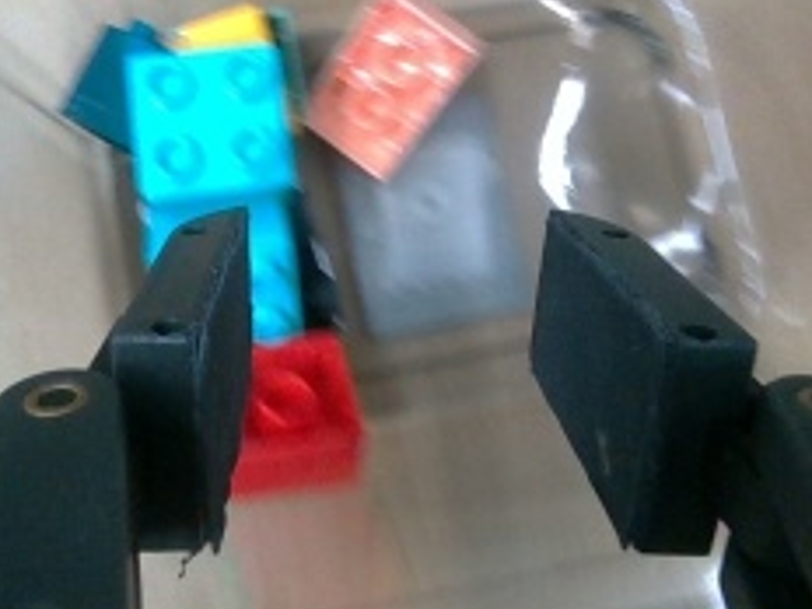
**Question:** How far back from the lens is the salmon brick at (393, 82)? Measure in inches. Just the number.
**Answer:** 8.7

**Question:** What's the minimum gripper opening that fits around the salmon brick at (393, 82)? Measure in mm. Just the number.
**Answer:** 34

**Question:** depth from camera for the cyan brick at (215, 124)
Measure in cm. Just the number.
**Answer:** 18.3

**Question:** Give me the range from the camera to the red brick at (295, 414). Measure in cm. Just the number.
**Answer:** 16.6

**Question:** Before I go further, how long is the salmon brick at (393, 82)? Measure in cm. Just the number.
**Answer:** 5.0

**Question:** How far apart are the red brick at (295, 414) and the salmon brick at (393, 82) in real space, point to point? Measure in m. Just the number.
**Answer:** 0.103

